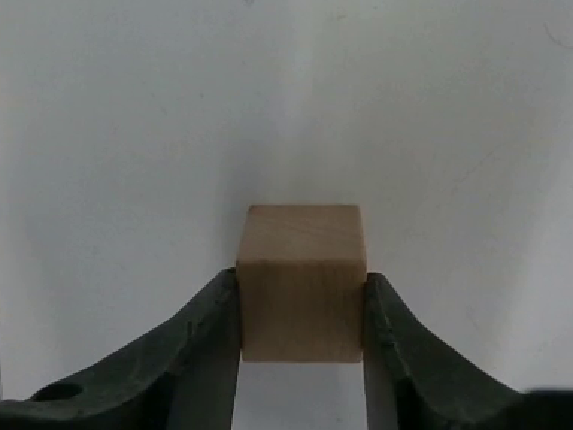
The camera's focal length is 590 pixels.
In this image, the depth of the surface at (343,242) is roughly 13.8 cm.
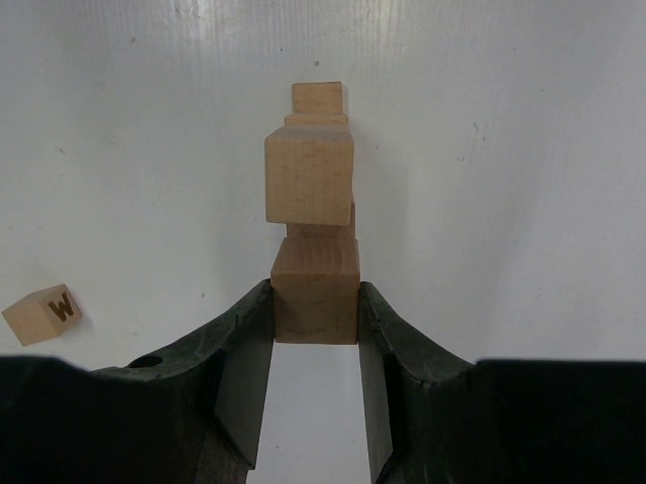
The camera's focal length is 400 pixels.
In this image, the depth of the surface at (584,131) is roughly 26.0 cm.
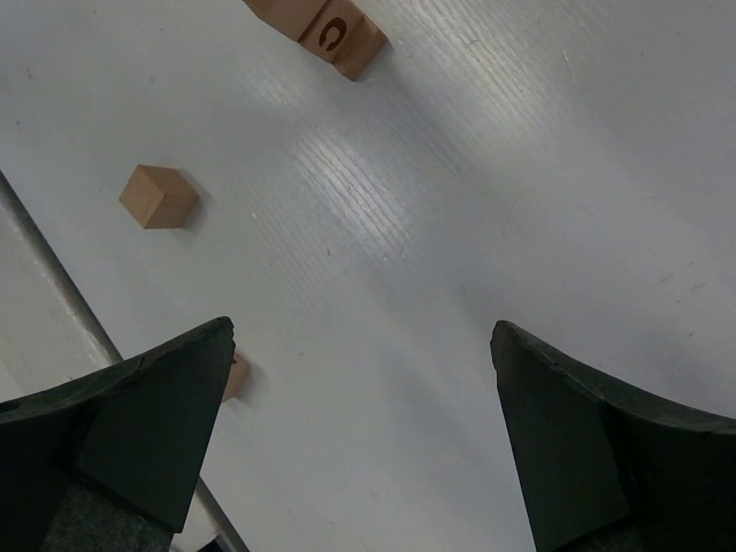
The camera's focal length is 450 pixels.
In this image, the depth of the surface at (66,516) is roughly 7.2 cm.
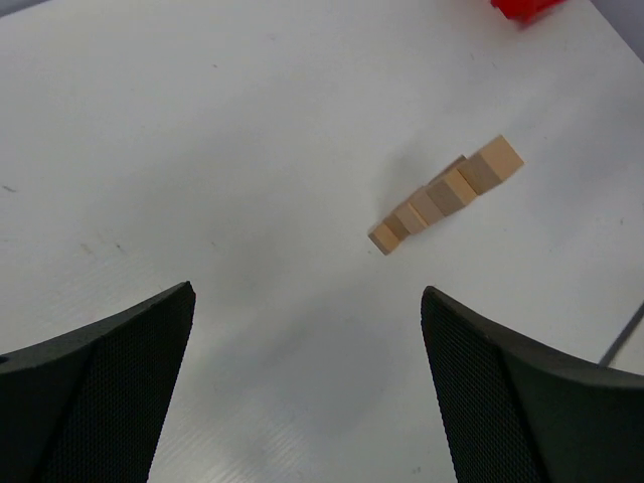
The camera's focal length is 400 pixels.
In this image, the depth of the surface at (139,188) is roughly 38.6 cm.
